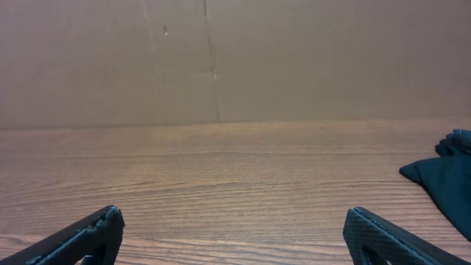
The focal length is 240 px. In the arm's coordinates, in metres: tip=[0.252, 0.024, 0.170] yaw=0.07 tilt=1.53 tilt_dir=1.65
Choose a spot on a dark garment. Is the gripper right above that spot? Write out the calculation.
Dark garment: at (440, 173)
Where the gripper would land: below the picture
Offset right in the picture: about 0.297 m
Offset up in the picture: about 0.224 m
Picture right, in the arm's axes = (cos(yaw), sin(yaw)) = (cos(0.07), sin(0.07)) = (0.998, 0.070)
Picture up, in the arm's axes = (-sin(yaw), cos(yaw)) = (-0.070, 0.998)
Move = offset right * picture right + offset up * picture up = 0.297 * (0.998, 0.070) + 0.224 * (-0.070, 0.998) = (0.281, 0.244) m
New position = tip + move = (0.252, 0.024) + (0.281, 0.244) = (0.533, 0.268) m
Length of the move = sqrt(0.281^2 + 0.244^2) = 0.372 m
Lined up (within 0.02 m)? 0.372 >= 0.02, so no
